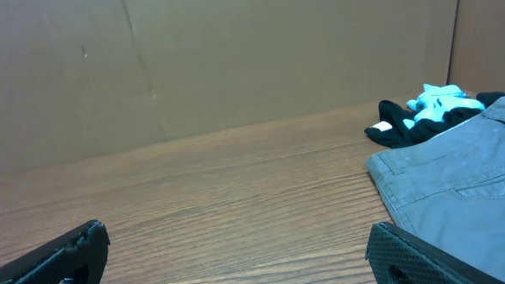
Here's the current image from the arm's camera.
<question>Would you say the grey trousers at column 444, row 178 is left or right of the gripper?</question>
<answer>Right, judging by the image.</answer>
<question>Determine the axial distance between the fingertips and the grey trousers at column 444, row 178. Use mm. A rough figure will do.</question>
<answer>It's 204 mm.</answer>
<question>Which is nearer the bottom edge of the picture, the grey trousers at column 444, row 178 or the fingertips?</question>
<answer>The fingertips are closer to the bottom edge than the grey trousers at column 444, row 178.</answer>
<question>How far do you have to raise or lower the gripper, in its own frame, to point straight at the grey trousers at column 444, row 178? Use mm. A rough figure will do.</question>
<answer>You'd move 112 mm down.</answer>
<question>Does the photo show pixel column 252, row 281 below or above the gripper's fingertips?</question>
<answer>In the photo, pixel column 252, row 281 is below the gripper's fingertips.</answer>
